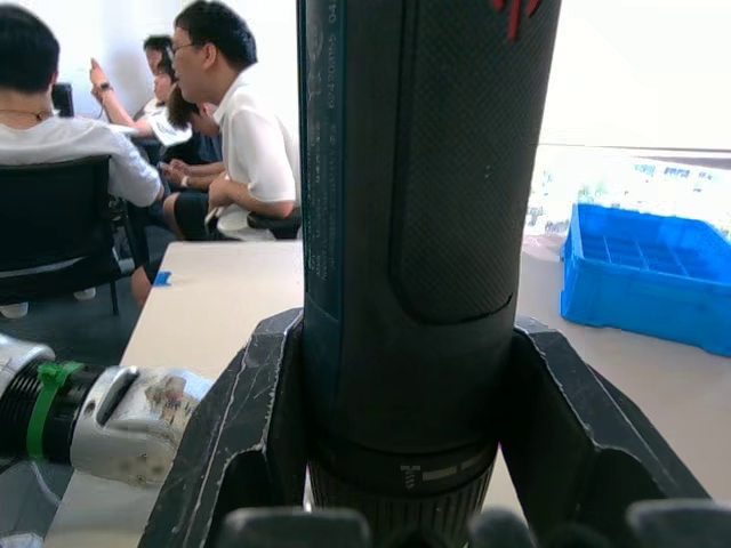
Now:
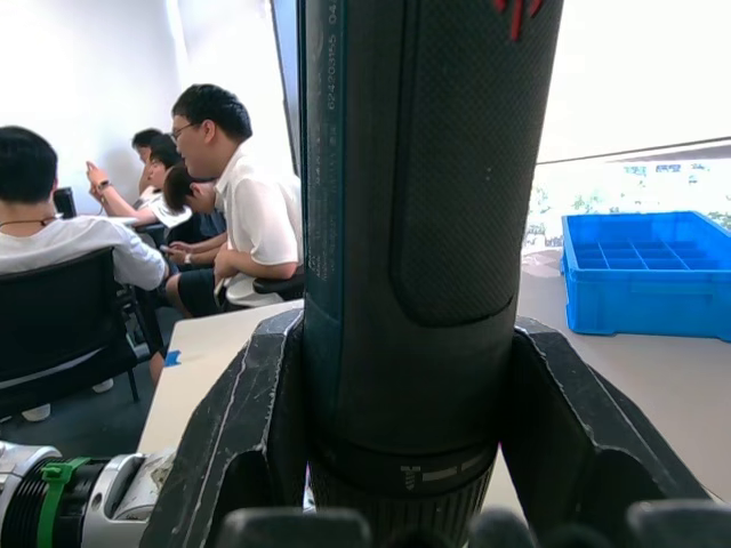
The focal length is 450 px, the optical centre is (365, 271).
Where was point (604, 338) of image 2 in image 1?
[593, 328]
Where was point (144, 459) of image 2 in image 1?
[138, 375]
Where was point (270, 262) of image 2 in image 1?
[266, 199]
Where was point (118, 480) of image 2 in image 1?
[111, 391]
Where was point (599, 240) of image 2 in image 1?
[605, 233]
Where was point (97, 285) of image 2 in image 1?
[89, 193]
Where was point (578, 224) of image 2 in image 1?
[587, 214]
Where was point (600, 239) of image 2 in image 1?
[606, 232]
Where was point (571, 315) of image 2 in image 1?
[565, 302]
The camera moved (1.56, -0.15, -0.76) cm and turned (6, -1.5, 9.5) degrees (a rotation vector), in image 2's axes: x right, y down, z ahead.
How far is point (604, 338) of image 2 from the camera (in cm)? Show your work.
Same point in image 1: (593, 328)
Lens distortion: small
With the camera's turn undone = (593, 328) rotated by (-6, 1.5, -9.5) degrees = (622, 337)
Shift in x = 622 - 604 = 18 px
Pixels from centre = 622 - 365 = 257 px
Depth = (focal length × move right - pixels from centre × move ahead) / shift = (450 × 1.56 - 257 × (-0.76)) / 18 = (702 - (-195.32)) / 18 = 897.32 / 18 = 49.9 cm
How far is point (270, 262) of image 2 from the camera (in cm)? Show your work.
Same point in image 1: (266, 199)
Lens distortion: small
With the camera's turn undone = (266, 199) rotated by (-6, 1.5, -9.5) degrees = (273, 263)
Shift in x = 273 - 270 = 3 px, too small to triangulate
Depth ≈ 109.2 cm
